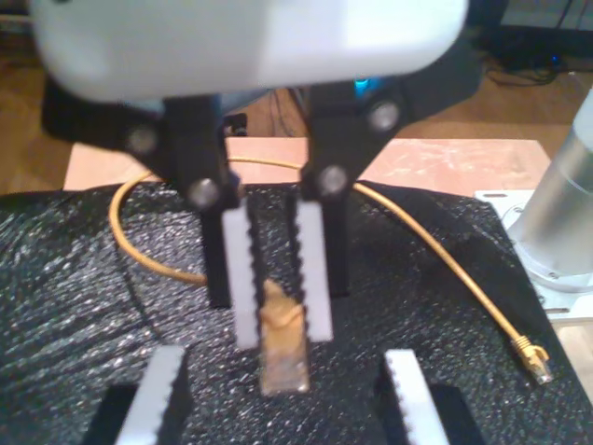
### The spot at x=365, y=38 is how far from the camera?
9.4 cm.

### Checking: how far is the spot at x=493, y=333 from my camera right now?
48.9 cm.

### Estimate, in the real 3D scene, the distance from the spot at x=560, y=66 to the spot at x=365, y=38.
294.1 cm.

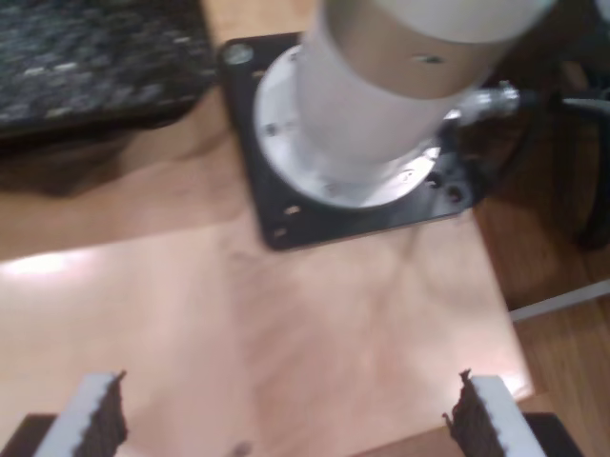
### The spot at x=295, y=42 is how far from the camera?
39.3 cm.

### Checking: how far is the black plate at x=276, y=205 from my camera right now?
36.1 cm.

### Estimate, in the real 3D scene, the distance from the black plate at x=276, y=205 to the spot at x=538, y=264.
93.7 cm.

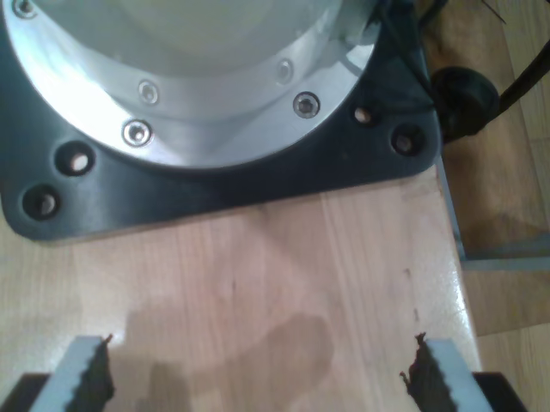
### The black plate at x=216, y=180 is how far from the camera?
16.1 cm.

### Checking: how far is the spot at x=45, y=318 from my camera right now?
17.1 cm.

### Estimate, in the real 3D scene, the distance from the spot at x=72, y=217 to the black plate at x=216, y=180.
4.9 cm.

